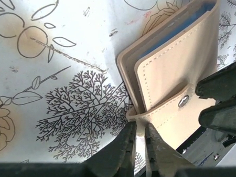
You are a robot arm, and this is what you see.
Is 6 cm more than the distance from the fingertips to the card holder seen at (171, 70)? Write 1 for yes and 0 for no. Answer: 1
